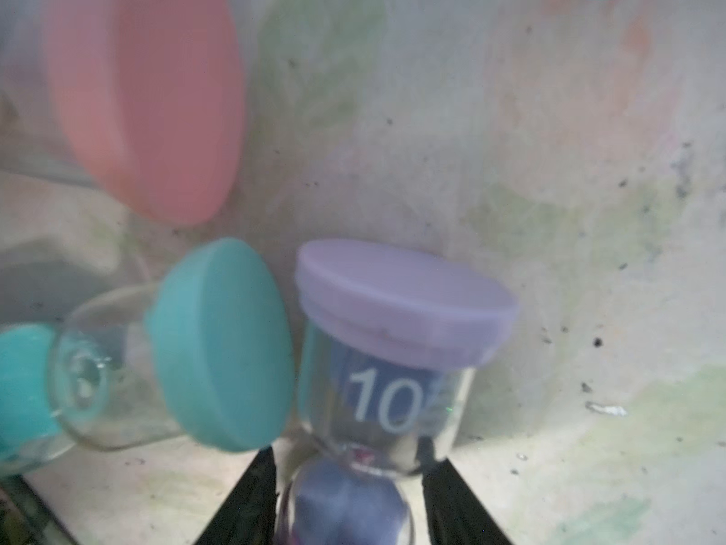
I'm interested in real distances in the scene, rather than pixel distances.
<question>Based on this photo, what's the distance between the spot at pixel (7, 192) and the spot at pixel (642, 196)?</question>
<answer>6.9 inches</answer>
<question>Could you tell me how far apart the spot at pixel (639, 316) and the spot at pixel (24, 400) really are?</question>
<answer>6.6 inches</answer>
<question>If I'm looking through this camera, how far away is the spot at pixel (642, 196)?</question>
<answer>3.3 inches</answer>
